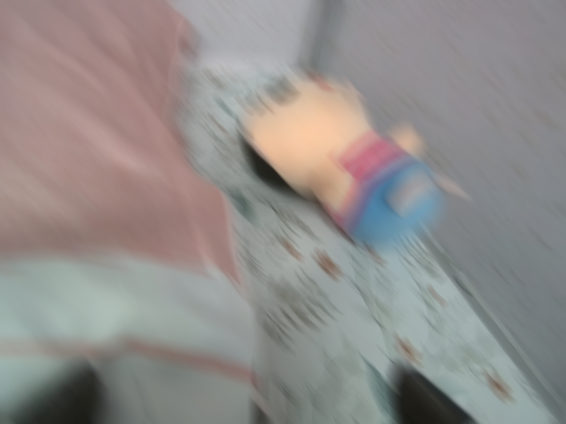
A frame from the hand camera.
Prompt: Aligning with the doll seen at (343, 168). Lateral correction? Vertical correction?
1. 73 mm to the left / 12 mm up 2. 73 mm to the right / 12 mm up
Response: 2

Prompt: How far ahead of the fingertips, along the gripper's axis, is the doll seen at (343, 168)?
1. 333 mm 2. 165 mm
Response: 2

